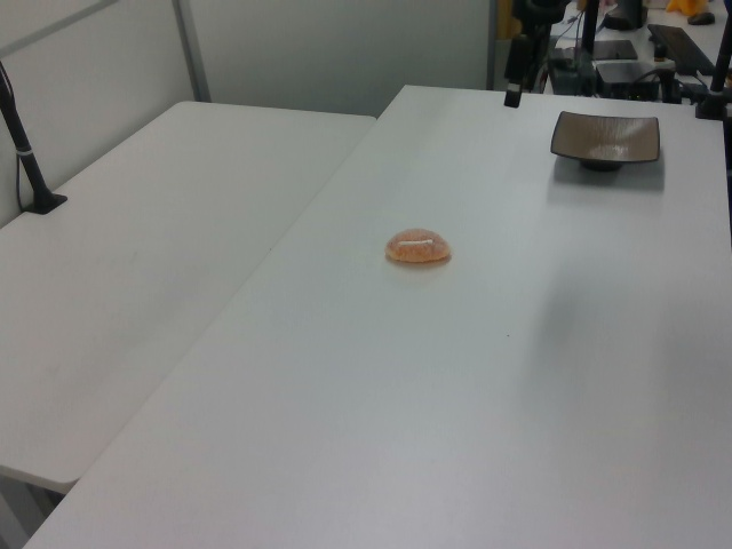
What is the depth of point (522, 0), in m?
0.949
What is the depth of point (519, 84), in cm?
98.6
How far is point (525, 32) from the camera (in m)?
0.963
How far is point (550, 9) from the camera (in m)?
0.942
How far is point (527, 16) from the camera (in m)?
0.952
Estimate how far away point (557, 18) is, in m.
0.955
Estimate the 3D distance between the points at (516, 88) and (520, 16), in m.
0.096
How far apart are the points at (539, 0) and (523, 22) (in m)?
0.035
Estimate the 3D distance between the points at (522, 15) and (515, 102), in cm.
11.7
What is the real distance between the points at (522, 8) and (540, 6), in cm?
2.6
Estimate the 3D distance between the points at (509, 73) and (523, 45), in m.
0.042
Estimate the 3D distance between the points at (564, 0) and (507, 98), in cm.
14.7
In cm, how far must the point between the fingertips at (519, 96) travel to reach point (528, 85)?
4.3
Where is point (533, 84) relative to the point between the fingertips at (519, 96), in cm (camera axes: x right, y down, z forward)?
2.7, -2.6, 2.5
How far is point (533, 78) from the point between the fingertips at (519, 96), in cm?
4.7
